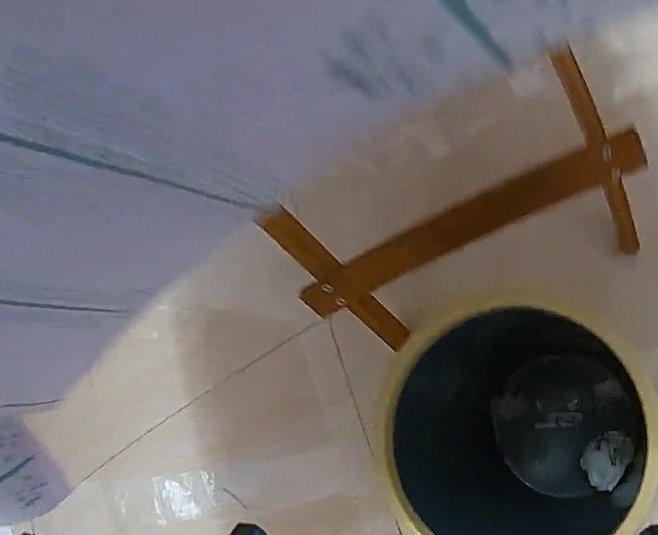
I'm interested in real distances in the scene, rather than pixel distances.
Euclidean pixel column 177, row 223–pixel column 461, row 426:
0.441 m
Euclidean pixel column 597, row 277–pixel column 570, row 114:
0.252 m
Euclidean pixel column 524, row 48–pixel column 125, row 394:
1.189 m
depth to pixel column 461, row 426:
0.525 m
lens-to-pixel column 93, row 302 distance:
0.211 m
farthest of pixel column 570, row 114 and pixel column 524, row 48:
pixel column 570, row 114
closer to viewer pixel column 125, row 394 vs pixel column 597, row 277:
pixel column 597, row 277
